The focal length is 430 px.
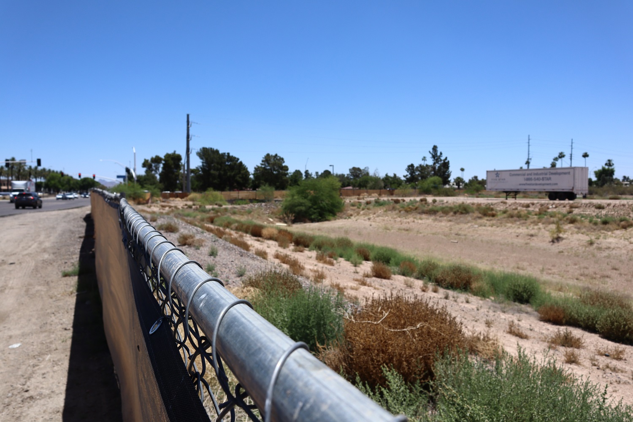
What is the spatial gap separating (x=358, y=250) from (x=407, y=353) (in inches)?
741

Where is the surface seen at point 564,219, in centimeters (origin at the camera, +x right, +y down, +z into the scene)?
(2305, 76, 4006)

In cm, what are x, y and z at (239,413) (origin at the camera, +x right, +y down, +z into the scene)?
(-82, 216, 460)

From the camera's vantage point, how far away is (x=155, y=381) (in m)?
1.98

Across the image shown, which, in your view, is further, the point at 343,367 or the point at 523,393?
the point at 343,367

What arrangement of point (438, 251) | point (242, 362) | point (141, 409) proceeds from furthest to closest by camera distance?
point (438, 251) → point (141, 409) → point (242, 362)

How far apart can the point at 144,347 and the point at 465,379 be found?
10.6 feet

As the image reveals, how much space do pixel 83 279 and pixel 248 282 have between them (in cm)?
491

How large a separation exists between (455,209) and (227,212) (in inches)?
1082

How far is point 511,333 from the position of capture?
9500 mm

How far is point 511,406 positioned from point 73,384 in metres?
5.60

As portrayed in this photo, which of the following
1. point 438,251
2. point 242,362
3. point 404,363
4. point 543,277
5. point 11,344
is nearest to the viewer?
point 242,362

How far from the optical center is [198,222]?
92.0 ft

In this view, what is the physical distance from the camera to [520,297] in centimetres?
1423

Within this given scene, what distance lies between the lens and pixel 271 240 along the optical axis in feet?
83.8

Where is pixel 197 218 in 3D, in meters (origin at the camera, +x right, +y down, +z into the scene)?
(-9.61, 0.63, 34.78)

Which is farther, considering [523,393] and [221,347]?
[523,393]

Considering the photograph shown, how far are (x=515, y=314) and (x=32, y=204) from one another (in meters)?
46.9

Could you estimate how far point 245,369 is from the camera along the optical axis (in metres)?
1.05

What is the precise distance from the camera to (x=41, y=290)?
10.6 metres

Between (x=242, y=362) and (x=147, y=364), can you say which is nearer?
(x=242, y=362)

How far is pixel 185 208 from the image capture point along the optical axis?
5153 cm

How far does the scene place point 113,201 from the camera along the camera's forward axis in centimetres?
917
